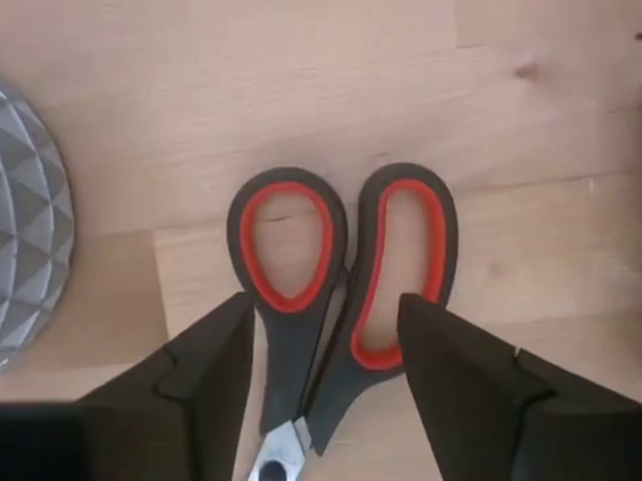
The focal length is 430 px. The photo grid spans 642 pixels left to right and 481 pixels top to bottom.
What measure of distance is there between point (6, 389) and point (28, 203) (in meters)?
0.083

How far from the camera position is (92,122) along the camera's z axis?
147 mm

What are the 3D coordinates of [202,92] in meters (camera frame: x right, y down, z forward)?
(-0.040, -0.050, 0.146)

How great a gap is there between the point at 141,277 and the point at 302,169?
0.069 meters

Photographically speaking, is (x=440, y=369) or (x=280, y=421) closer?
(x=440, y=369)

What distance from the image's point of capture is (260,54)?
0.145m

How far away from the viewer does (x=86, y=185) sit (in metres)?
0.149

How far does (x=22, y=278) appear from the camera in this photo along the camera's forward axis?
0.391 feet

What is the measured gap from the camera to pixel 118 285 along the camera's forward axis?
152mm

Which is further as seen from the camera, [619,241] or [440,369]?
[619,241]

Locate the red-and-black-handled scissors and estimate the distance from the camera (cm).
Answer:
(337, 267), 14.6 cm

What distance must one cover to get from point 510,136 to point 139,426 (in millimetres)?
145

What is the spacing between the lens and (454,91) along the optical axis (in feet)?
0.477

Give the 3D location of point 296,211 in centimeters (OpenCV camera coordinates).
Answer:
(-0.9, -1.0, 14.9)

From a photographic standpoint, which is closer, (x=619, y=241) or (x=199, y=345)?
(x=199, y=345)

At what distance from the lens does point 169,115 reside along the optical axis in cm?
14.7

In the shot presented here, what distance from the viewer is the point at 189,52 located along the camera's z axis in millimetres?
145

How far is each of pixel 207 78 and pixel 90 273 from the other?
0.081 m
